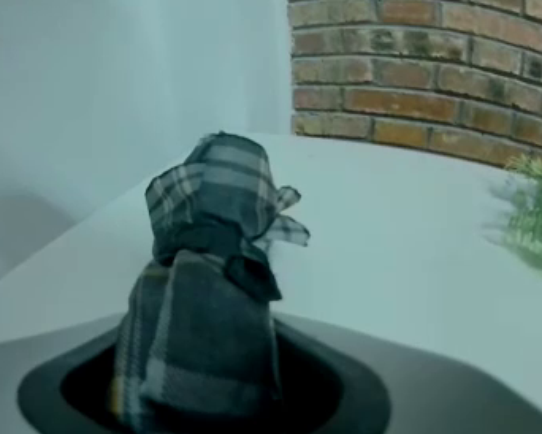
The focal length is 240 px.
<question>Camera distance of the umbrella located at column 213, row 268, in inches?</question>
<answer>approximately 3.3 in</answer>
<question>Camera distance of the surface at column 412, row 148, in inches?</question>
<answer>approximately 19.6 in</answer>
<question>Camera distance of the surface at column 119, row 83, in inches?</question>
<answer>approximately 9.6 in</answer>
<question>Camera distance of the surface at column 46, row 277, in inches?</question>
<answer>approximately 4.9 in</answer>
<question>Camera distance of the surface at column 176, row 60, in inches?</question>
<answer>approximately 12.3 in</answer>
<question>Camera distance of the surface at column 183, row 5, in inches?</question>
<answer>approximately 11.0 in</answer>
